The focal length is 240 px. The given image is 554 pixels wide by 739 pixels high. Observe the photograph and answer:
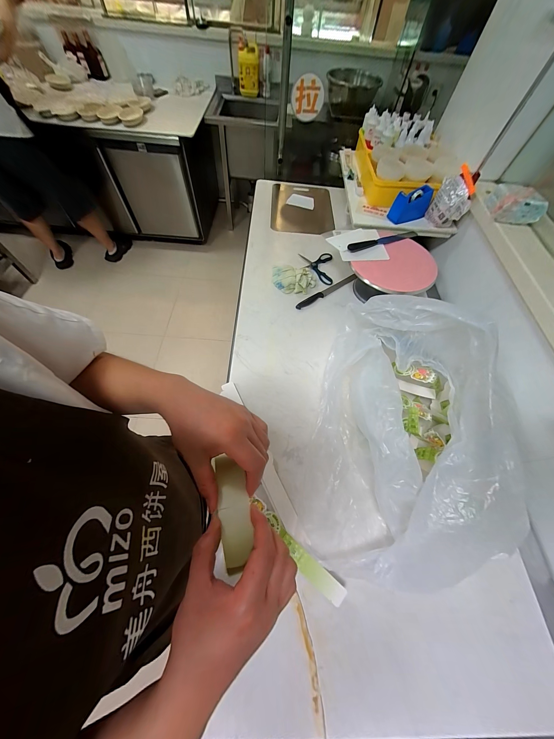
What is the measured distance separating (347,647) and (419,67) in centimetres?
302.6

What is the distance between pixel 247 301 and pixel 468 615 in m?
0.959

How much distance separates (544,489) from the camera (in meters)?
0.570

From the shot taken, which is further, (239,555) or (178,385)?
(178,385)

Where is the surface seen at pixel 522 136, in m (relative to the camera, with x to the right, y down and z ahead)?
(0.745, -0.706, 0.730)

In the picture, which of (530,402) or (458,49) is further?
(458,49)

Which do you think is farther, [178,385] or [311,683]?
[311,683]

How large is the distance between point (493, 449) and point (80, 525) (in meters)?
0.587

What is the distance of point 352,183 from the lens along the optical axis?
1.013 m

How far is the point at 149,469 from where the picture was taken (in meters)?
0.312

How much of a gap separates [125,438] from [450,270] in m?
1.153

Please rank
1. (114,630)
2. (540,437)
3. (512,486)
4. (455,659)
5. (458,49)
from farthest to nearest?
(458,49) → (540,437) → (455,659) → (512,486) → (114,630)

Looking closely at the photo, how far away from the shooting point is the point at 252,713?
1.389 ft

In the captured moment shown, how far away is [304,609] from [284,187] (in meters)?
1.648

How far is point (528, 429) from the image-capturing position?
2.095 ft

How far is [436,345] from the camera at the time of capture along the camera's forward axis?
0.580 metres

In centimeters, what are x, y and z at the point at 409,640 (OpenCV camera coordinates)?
(26.0, 53.0, 47.1)

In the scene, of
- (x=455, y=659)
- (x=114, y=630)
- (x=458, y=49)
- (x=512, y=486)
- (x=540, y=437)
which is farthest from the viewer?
(x=458, y=49)

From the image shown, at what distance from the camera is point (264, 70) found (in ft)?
6.148

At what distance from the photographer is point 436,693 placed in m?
0.442

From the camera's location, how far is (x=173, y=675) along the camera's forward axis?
194mm

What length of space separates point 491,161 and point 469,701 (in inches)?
54.01

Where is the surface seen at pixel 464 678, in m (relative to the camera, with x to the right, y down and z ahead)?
(0.351, 0.577, 0.450)
